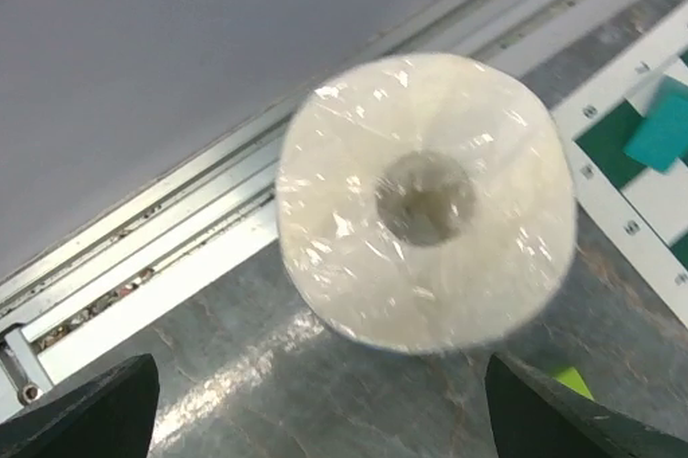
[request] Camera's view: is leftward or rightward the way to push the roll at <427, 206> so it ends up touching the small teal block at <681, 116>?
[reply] Rightward
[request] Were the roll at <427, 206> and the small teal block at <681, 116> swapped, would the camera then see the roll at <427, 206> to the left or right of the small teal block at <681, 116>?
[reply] Right
